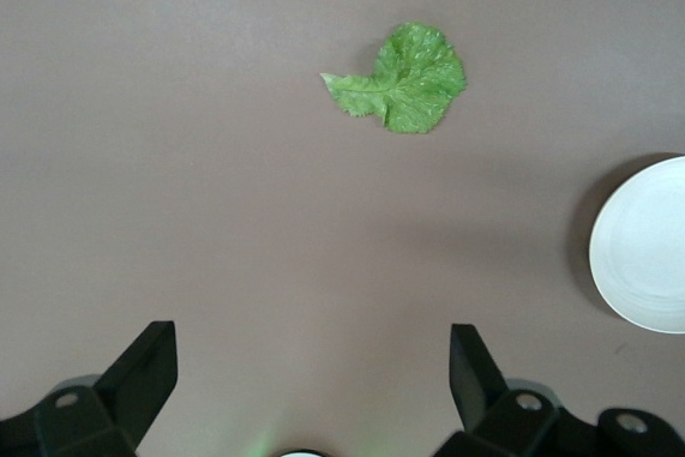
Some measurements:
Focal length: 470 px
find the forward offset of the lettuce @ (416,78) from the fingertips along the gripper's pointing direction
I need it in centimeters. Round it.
41 cm forward.
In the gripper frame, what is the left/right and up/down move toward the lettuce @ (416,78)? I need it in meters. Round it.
You'd move 0.10 m to the right and 0.14 m up.
